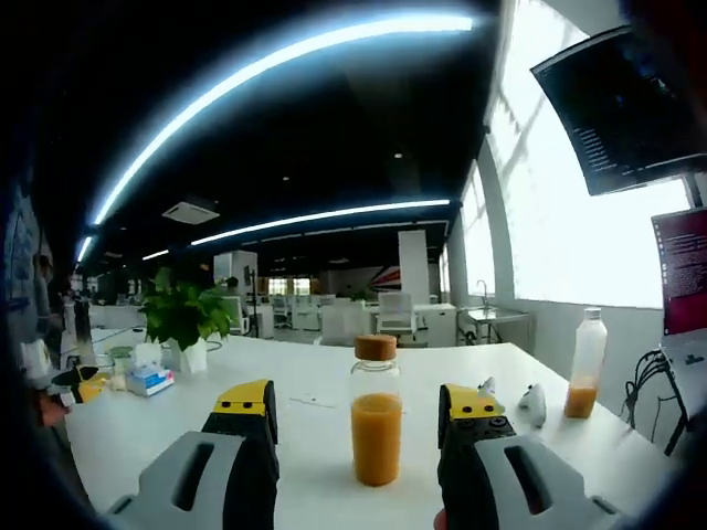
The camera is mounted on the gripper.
Measured point to point, pixel column 234, row 303 and the orange-liquid bottle @ column 376, row 411 are 330 cm apart.
Along the camera's viewing axis, pixel column 476, row 140 is 222 cm out.
From the viewpoint of this photo, pixel column 234, row 303 is 296 cm away.
The range offset of pixel column 544, row 373 beyond the orange-liquid bottle @ column 376, row 411 is 26 cm.
Relative to the camera, pixel column 415, row 214 sits at a depth of 478 cm.
The distance from the camera to pixel column 352, row 267 comes out to 515 cm.
The distance between the lens and pixel column 181, row 352 is 56 cm.
Looking through the camera, pixel column 403, row 286 is about 498 cm away.
